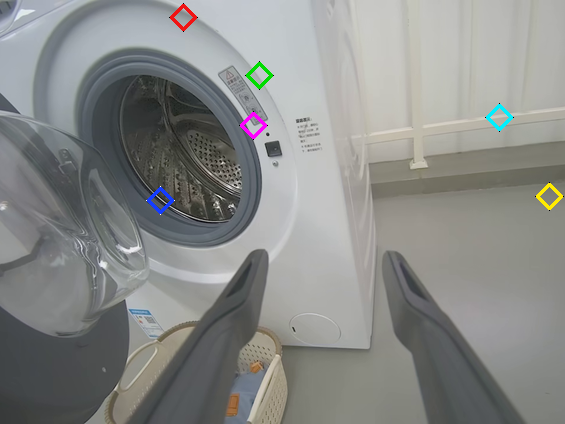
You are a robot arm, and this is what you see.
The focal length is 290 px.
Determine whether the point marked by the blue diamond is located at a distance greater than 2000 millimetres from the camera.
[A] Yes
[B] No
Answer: [B] No
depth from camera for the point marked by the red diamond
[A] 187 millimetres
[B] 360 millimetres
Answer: [B] 360 millimetres
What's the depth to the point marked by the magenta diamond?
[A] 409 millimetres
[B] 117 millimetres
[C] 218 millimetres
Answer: [A] 409 millimetres
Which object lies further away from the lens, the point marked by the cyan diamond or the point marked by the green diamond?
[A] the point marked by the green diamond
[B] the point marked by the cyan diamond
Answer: [B] the point marked by the cyan diamond
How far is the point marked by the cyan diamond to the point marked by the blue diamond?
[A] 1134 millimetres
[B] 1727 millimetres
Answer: [A] 1134 millimetres
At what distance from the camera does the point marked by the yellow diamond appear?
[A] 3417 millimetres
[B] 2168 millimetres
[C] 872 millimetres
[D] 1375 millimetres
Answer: [C] 872 millimetres
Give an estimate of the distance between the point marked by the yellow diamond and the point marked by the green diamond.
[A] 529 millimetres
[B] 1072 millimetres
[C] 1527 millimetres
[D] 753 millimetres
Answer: [B] 1072 millimetres
